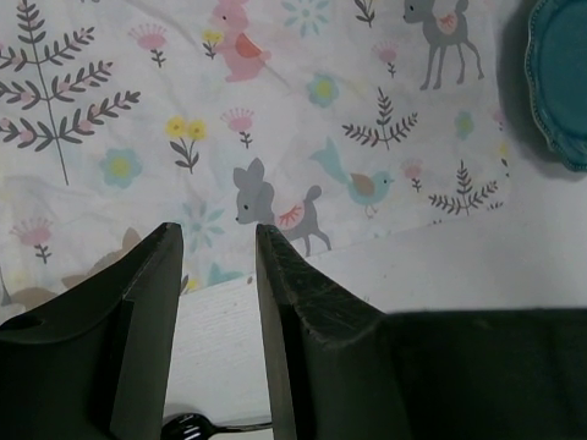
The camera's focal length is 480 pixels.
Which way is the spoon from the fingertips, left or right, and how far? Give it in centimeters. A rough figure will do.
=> left by 3
